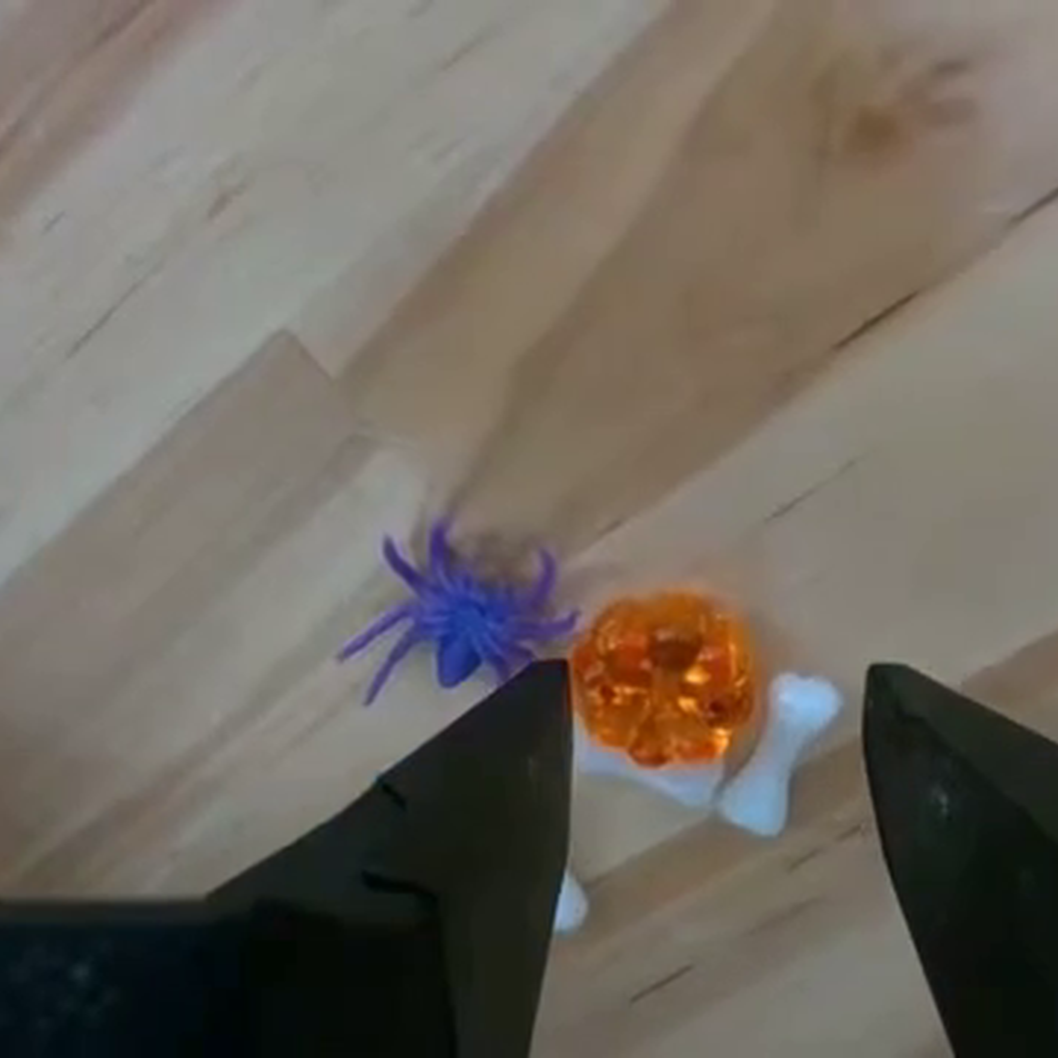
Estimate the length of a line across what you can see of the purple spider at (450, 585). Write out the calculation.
True span ≈ 2.2 cm
Edge pixels: (439, 521), (466, 678)
Span in the image = √((466 − 439)² + (678 − 521)²) = 159 px
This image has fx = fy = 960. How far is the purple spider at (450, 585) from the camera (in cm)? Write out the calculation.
Depth = focal length × true span ÷ span in the image = 960 × 2.2 ÷ 159 = 13.3 cm
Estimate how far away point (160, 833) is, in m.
0.152
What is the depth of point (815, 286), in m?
0.106
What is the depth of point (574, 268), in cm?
10.7
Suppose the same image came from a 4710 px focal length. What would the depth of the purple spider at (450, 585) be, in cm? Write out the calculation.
Depth = focal length × true span ÷ span in the image = 4710 × 2.2 ÷ 159 = 65.2 cm
